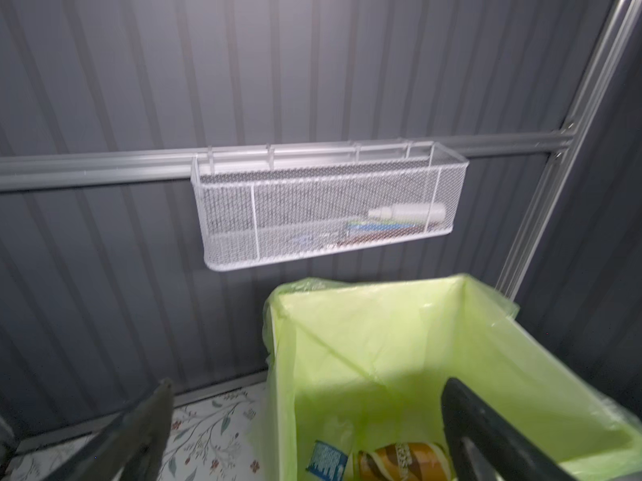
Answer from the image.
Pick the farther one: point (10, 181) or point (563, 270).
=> Point (563, 270).
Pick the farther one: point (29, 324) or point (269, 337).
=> Point (29, 324).
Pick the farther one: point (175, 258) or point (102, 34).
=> Point (175, 258).
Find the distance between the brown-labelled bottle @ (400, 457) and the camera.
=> 16.9 in.
